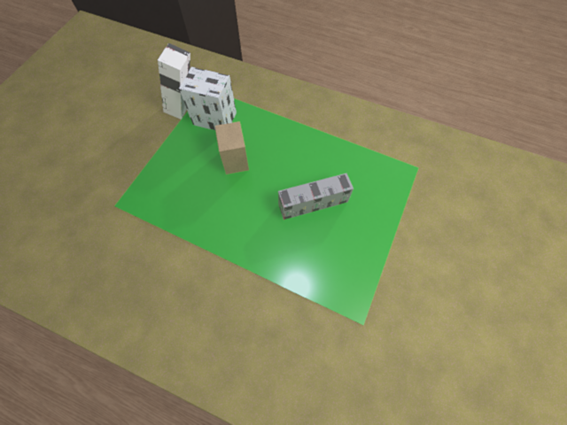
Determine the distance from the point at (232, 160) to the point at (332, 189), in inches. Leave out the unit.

8.8

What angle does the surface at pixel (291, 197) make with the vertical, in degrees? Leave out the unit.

90

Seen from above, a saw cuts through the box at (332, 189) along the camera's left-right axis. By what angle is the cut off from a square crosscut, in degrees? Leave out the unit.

73

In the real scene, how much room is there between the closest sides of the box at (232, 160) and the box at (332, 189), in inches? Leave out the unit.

4.4

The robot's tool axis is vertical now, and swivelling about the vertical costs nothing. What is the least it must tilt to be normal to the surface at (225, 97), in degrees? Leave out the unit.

90

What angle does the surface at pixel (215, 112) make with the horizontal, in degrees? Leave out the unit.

90

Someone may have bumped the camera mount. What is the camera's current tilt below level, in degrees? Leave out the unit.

65

